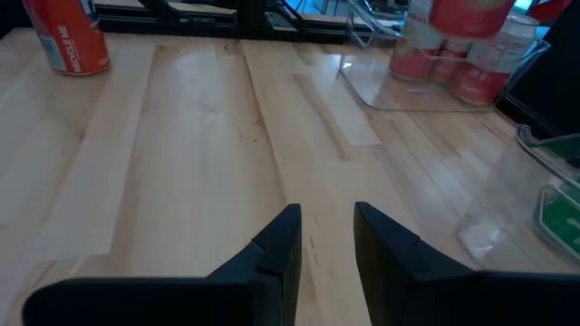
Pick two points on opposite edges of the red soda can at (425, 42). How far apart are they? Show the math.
Actual size ≈ 5.8 cm
Endpoints: (403, 34), (439, 47)
Size in the image = sqrt((439 - 403)^2 + (47 - 34)^2) = 38 px
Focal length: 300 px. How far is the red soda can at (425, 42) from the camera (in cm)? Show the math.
Depth = focal length * actual size / size in the image = 300 * 5.8 / 38 = 45.8 cm
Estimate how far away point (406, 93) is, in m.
0.465
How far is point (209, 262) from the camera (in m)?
0.216
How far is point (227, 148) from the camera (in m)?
0.312
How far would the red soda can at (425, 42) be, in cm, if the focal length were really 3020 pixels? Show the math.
Depth = focal length * actual size / size in the image = 3020 * 5.8 / 38 = 460.9 cm
